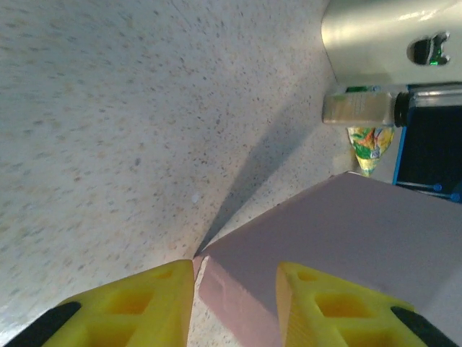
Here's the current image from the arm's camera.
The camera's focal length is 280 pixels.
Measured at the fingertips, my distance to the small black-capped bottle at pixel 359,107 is 33.7 cm.
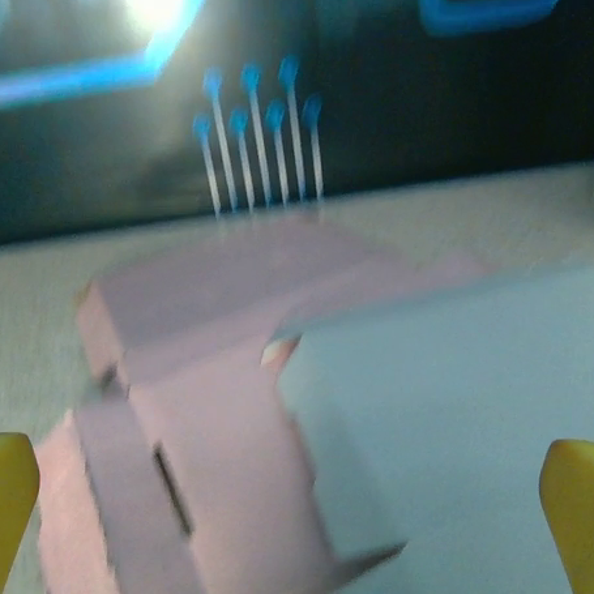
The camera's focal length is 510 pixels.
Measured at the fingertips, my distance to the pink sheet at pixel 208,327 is 22.2 cm.
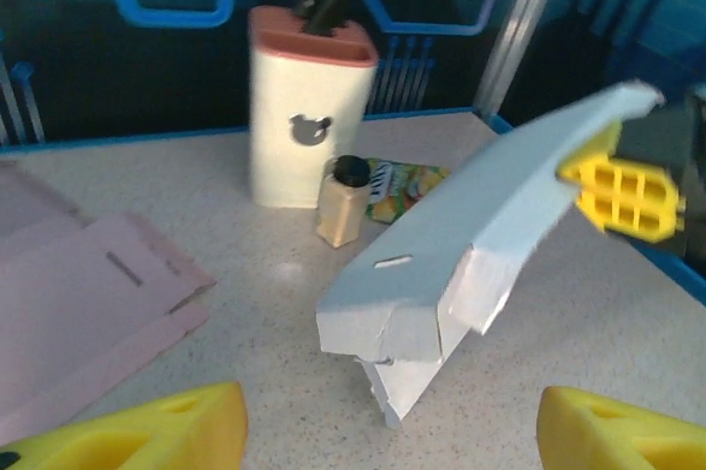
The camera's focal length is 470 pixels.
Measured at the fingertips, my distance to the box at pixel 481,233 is 14.4 cm.
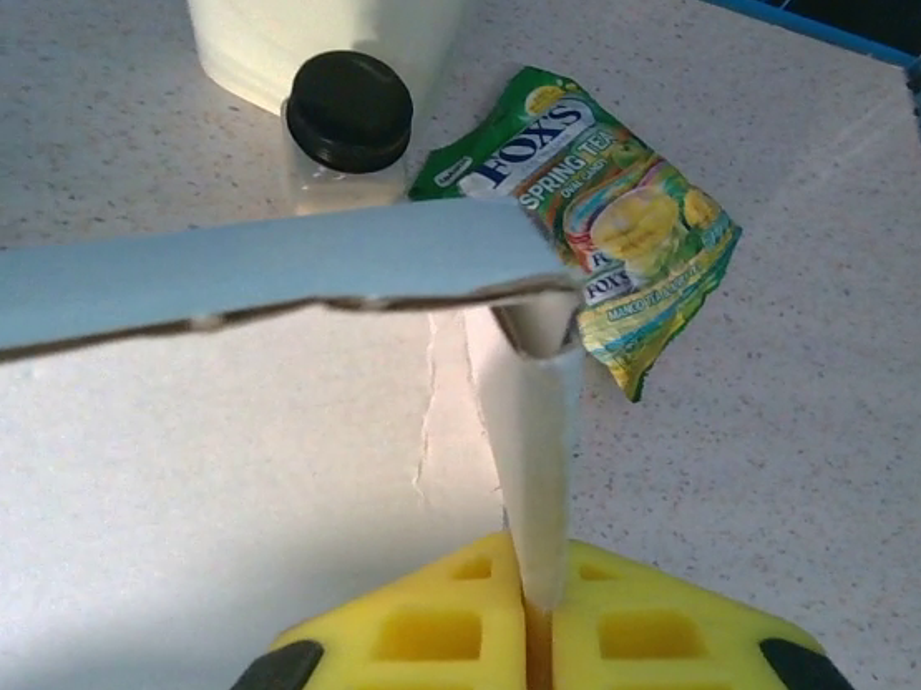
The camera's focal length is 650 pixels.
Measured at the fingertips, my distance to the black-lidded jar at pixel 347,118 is 17.8 cm.
